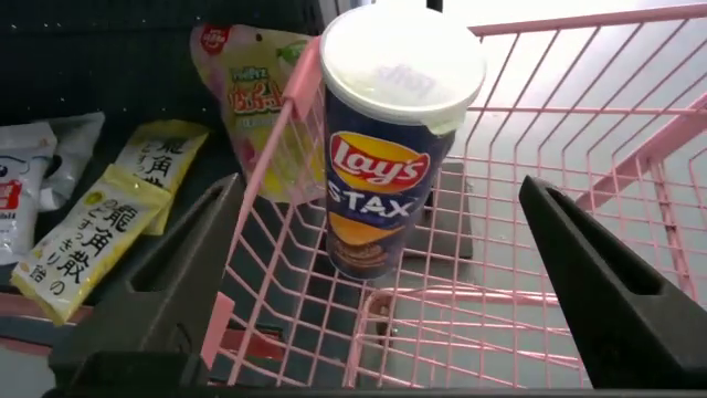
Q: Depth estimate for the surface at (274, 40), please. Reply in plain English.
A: The surface at (274, 40) is at a depth of 36.2 centimeters.
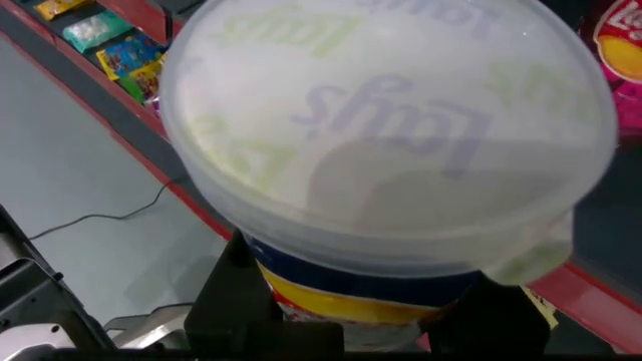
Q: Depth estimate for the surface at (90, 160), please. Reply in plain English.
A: The surface at (90, 160) is at a depth of 137.9 centimeters.
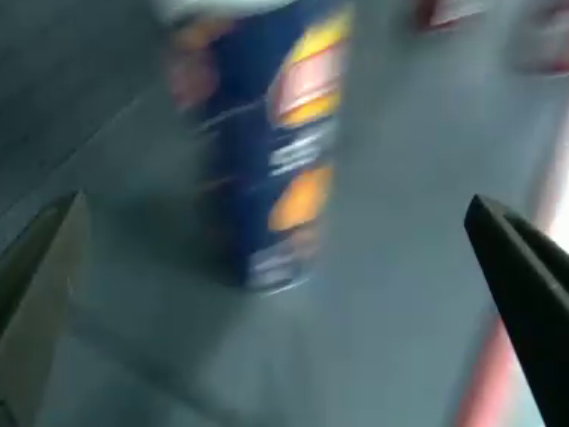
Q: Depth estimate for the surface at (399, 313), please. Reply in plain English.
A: The surface at (399, 313) is at a depth of 31.6 centimeters.
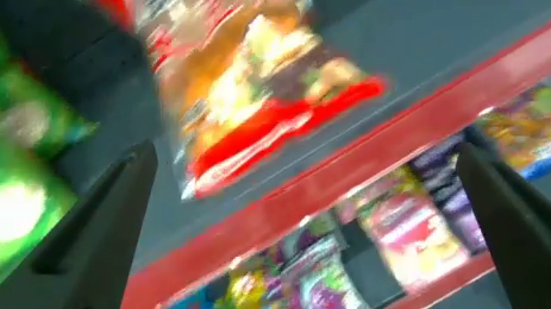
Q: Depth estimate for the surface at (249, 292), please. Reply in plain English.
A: The surface at (249, 292) is at a depth of 69.1 centimeters.
